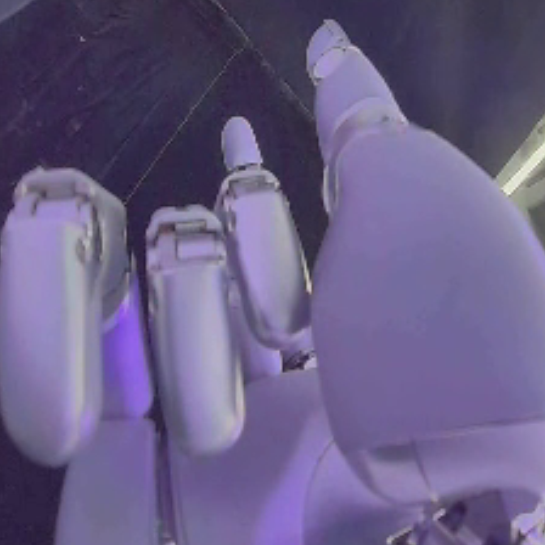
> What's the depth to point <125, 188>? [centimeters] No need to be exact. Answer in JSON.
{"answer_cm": 70}
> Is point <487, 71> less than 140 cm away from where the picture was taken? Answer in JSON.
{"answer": true}
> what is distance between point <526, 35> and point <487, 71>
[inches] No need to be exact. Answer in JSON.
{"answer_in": 6}
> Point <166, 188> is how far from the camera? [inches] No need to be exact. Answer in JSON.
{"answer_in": 30}
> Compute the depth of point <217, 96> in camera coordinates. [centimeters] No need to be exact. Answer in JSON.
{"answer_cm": 85}
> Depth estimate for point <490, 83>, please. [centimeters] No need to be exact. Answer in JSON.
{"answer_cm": 82}
